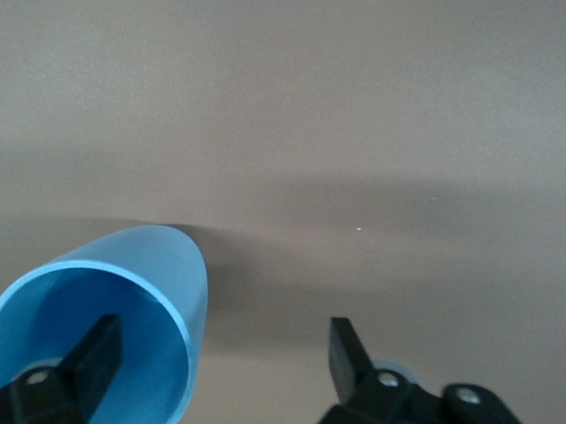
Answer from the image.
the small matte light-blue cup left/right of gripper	Left.
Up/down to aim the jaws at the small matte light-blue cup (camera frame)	Up.
